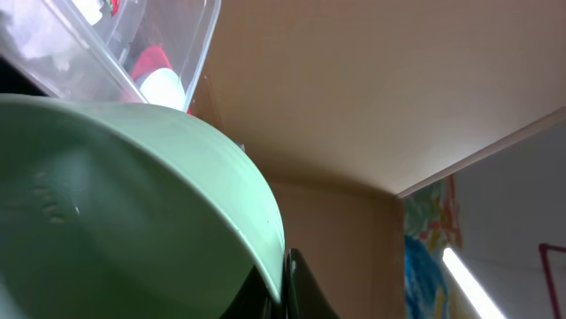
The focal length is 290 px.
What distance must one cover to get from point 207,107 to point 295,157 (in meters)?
0.387

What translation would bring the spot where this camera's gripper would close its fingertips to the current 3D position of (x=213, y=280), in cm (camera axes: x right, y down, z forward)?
(-3.1, 2.1, 3.6)

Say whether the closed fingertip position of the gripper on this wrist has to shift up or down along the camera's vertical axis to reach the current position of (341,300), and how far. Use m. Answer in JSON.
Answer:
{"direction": "down", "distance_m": 0.475}

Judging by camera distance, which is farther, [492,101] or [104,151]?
[492,101]

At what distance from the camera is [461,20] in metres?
0.442

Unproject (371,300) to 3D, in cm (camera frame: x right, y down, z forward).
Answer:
(31.7, 50.4, 102.5)

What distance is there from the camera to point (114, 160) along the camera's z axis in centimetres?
11.9

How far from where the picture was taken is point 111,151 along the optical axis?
11.7 centimetres

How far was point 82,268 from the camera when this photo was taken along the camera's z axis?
0.124 meters

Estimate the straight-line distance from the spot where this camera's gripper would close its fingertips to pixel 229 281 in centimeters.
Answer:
4.6

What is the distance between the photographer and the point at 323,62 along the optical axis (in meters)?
0.575

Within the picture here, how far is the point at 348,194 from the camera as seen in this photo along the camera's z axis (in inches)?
48.39

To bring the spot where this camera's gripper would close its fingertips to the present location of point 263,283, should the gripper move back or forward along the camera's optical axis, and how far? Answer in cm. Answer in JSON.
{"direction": "back", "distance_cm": 2.7}

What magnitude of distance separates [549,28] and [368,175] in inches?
25.93

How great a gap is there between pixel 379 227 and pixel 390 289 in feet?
0.723

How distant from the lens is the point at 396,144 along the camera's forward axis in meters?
0.827

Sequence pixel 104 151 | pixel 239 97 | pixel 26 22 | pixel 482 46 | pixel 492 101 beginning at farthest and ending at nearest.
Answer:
pixel 239 97
pixel 492 101
pixel 482 46
pixel 26 22
pixel 104 151

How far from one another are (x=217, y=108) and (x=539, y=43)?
0.687 m

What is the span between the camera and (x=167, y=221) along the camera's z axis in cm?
13.2

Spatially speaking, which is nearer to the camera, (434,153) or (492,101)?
(492,101)

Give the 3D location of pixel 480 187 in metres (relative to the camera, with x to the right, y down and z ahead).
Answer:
(1.099, 0.150, 1.587)

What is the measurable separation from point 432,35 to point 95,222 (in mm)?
537

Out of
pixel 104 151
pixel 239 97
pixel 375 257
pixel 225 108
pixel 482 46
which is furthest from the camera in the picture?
pixel 375 257

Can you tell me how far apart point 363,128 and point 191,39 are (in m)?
0.564

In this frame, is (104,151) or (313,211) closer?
(104,151)

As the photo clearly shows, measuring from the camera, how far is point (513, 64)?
50.3cm

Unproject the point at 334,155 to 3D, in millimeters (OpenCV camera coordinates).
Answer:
(166, -16, 937)
